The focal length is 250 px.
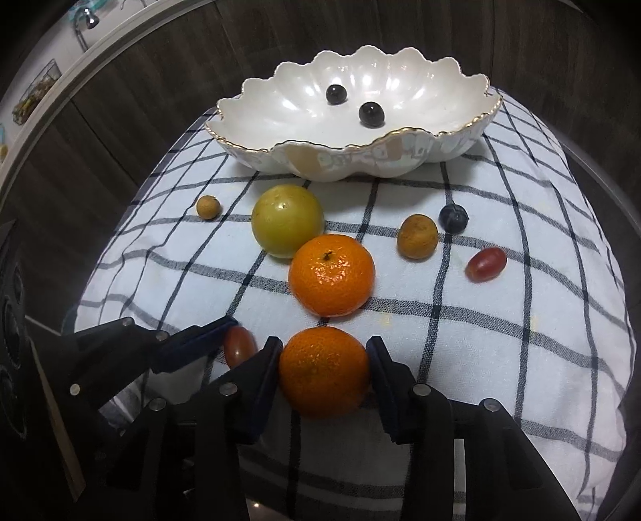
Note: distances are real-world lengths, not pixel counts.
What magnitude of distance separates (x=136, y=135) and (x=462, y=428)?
0.731 metres

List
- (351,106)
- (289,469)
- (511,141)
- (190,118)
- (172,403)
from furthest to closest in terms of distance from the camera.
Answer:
(190,118)
(351,106)
(511,141)
(172,403)
(289,469)

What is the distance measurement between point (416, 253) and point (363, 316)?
4.9 centimetres

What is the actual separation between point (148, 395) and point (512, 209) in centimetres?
31.2

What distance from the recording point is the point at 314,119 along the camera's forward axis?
9.89 inches

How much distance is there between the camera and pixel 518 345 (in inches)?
4.18

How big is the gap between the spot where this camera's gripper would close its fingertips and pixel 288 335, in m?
0.025

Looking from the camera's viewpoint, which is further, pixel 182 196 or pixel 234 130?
pixel 182 196

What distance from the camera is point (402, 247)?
0.470ft

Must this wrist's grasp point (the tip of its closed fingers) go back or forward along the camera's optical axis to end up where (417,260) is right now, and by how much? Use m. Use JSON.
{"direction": "forward", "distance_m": 0.018}

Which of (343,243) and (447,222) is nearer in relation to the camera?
(343,243)

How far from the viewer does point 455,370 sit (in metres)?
0.111

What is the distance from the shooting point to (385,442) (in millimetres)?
102

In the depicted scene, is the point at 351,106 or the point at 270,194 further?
the point at 351,106

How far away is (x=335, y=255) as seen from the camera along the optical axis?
12.1 cm

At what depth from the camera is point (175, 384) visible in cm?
13.6

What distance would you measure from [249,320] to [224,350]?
0.026 meters

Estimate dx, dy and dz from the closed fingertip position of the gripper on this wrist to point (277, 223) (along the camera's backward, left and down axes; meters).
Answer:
(-0.011, 0.028, -0.067)

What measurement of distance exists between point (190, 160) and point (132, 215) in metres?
0.112

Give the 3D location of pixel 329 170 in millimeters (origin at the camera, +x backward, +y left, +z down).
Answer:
(-148, -3, -67)

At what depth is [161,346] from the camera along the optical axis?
107mm

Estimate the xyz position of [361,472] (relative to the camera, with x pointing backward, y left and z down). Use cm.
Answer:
(-9.6, -1.9, 10.1)

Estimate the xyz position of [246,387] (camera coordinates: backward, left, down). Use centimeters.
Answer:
(-7.9, 2.8, 4.0)

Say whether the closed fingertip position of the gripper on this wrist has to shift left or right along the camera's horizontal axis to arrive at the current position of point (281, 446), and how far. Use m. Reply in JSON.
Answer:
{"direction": "left", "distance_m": 0.024}

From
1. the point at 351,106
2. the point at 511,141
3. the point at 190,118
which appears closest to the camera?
the point at 511,141

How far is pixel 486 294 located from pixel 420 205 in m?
0.082

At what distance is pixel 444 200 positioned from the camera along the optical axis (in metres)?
0.167
